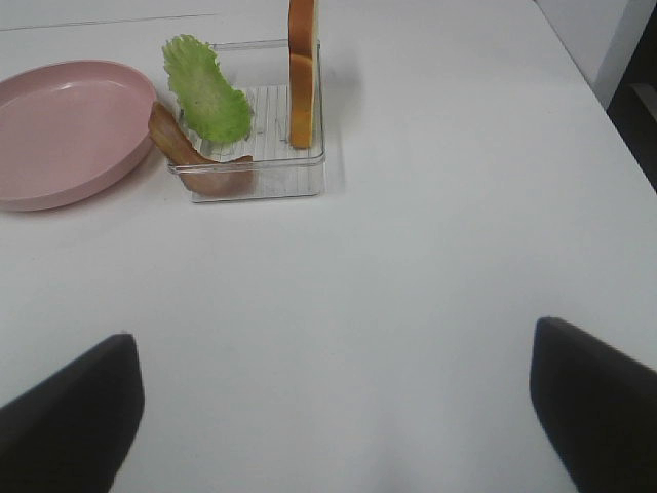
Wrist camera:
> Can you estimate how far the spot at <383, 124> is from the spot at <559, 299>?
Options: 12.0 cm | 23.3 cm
23.3 cm
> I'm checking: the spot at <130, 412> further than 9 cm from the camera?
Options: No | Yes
Yes
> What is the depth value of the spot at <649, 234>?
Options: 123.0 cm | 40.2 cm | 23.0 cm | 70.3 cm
40.2 cm
